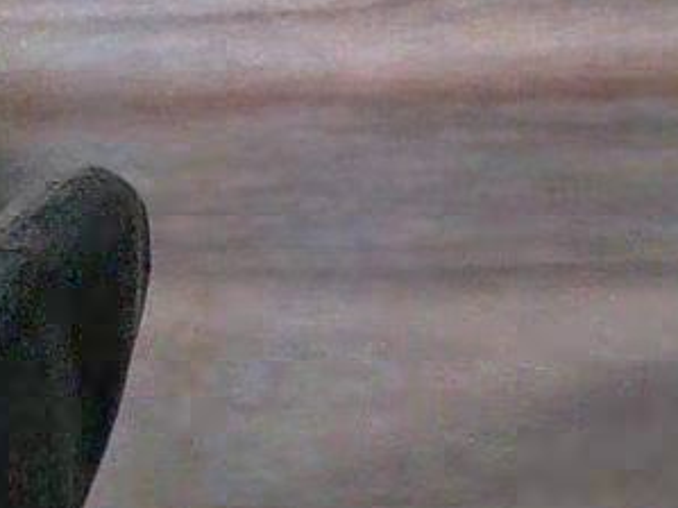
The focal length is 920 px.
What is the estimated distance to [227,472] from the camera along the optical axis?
0.369ft

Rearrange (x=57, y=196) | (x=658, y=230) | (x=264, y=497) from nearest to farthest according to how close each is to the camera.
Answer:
(x=57, y=196) → (x=264, y=497) → (x=658, y=230)

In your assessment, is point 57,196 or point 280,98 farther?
point 280,98

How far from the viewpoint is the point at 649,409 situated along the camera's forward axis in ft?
0.382

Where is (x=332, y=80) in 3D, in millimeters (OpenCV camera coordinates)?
(-1, -29, 150)

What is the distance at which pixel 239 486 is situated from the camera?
0.366 ft

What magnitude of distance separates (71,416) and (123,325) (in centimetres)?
1.5

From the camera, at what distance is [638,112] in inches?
5.77

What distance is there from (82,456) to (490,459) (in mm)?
51

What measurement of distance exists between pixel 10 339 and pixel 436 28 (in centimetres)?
10.8

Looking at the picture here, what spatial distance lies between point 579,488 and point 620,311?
0.026 m

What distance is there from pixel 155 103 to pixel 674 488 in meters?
0.094

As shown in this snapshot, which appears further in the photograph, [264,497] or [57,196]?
[264,497]

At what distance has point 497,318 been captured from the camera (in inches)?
4.89

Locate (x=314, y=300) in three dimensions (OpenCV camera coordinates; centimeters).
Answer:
(-0.3, 0.6, 12.6)

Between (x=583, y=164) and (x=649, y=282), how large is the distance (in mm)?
23

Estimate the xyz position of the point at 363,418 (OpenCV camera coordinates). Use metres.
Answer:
(0.003, 0.020, 0.116)

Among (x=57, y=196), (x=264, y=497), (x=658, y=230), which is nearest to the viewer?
(x=57, y=196)

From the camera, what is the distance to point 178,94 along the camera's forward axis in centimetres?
14.8

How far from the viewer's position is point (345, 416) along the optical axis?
0.117 meters

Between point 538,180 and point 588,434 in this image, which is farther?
point 538,180

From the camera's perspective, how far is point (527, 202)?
0.136m

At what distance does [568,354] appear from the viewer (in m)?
0.121
